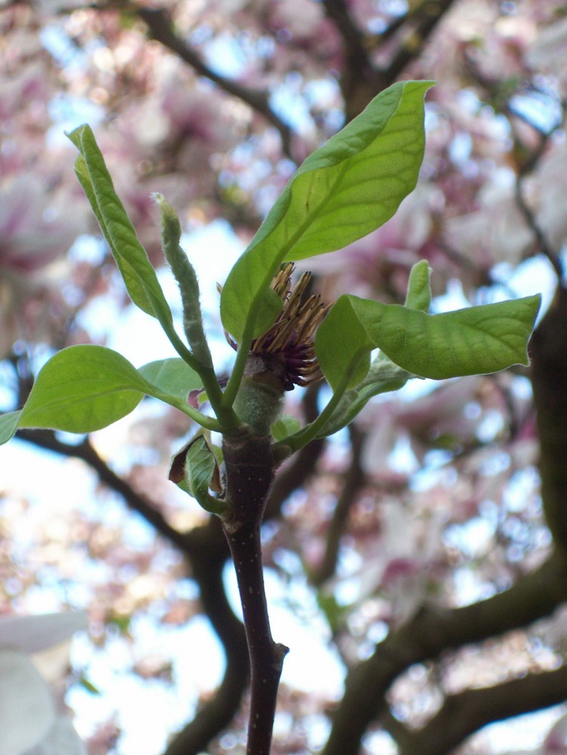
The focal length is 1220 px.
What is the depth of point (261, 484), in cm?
23.7
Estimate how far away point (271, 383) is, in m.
0.245
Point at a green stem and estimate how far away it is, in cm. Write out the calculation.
Location: (238, 367)
Edge pixels: (226, 408), (252, 319)
Span in the image = sqrt((252 - 226)^2 + (408 - 319)^2) = 93 px
Physical span ≈ 1.8 cm
Distance from the camera = focal length * physical span / span in the image = 1220 * 1.8 / 93 = 23.6 cm
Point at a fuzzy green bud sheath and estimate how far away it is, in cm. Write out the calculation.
Location: (184, 281)
Edge pixels: (161, 195), (208, 368)
Span in the image = sqrt((208 - 161)^2 + (368 - 195)^2) = 179 px
Physical span ≈ 3.4 cm
Distance from the camera = focal length * physical span / span in the image = 1220 * 3.4 / 179 = 23.2 cm
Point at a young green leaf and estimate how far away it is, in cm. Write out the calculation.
Location: (332, 201)
Edge pixels: (223, 324), (429, 81)
Span in the image = sqrt((429 - 223)^2 + (324 - 81)^2) = 319 px
Physical span ≈ 6.3 cm
Distance from the camera = focal length * physical span / span in the image = 1220 * 6.3 / 319 = 24.1 cm
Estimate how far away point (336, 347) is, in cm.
24.5
